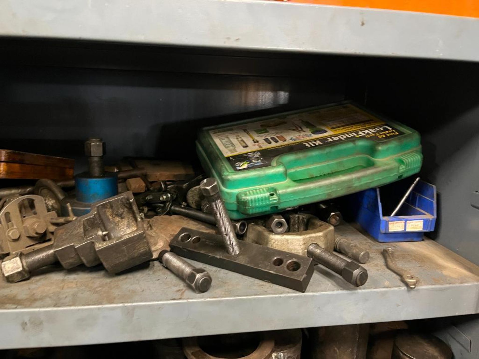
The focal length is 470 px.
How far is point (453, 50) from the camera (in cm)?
58.1
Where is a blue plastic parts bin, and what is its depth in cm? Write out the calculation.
Location: (403, 223)
Edge pixels: (356, 217), (435, 211)
Size in the image = sqrt((435 - 356)**2 + (217 - 211)**2) = 79 px
Real size ~ 13.0 cm
Depth = focal length * real size / size in the image = 470 * 13.0 / 79 = 77.3 cm
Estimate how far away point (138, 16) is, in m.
0.509
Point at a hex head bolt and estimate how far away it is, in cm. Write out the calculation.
Location: (220, 214)
Edge pixels: (206, 179), (235, 254)
Size in the image = sqrt((235 - 206)**2 + (254 - 179)**2) = 80 px
Real size ~ 10.9 cm
Depth = focal length * real size / size in the image = 470 * 10.9 / 80 = 64.0 cm
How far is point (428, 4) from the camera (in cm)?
60.1
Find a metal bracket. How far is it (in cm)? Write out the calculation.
Location: (245, 259)
Edge pixels: (171, 240), (311, 275)
Size in the image = sqrt((311 - 171)**2 + (275 - 240)**2) = 144 px
Real size ~ 19.6 cm
Depth = focal length * real size / size in the image = 470 * 19.6 / 144 = 64.0 cm
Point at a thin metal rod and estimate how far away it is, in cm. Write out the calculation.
Location: (405, 197)
Edge pixels: (391, 216), (419, 177)
Size in the image = sqrt((419 - 391)**2 + (216 - 177)**2) = 48 px
Real size ~ 8.0 cm
Depth = focal length * real size / size in the image = 470 * 8.0 / 48 = 78.3 cm
